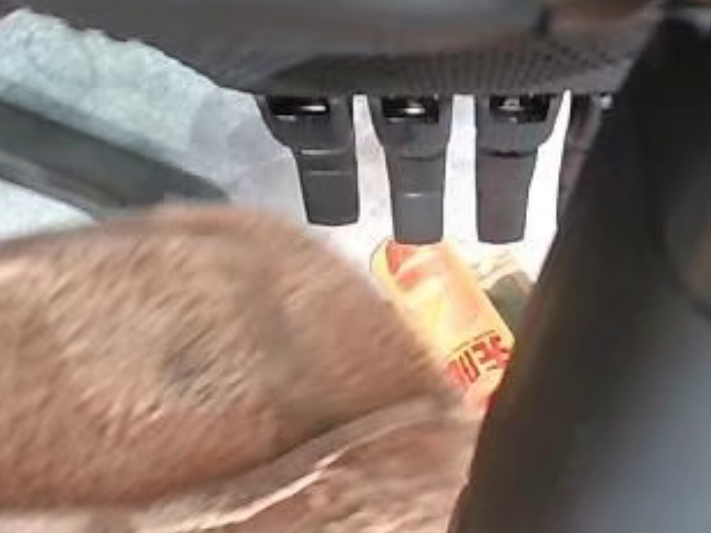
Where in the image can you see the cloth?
[51,444]

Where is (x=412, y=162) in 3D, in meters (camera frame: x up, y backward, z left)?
(0.023, -0.152, -0.013)

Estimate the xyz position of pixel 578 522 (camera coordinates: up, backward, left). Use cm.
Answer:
(-2.5, -6.4, -2.1)

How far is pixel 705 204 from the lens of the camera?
0.160ft

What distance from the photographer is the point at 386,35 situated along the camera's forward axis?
0.206 feet

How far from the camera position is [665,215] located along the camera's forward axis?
0.052m

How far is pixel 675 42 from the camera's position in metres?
0.054

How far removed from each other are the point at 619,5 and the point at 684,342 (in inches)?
1.11

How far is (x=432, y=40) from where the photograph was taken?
63 mm

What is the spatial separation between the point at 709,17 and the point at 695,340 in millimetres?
27

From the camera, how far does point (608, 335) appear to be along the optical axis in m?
0.058

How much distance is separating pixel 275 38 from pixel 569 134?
8.4 centimetres

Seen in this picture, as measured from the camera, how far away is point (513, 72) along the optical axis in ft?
0.273

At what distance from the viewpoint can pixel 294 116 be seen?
0.466 feet
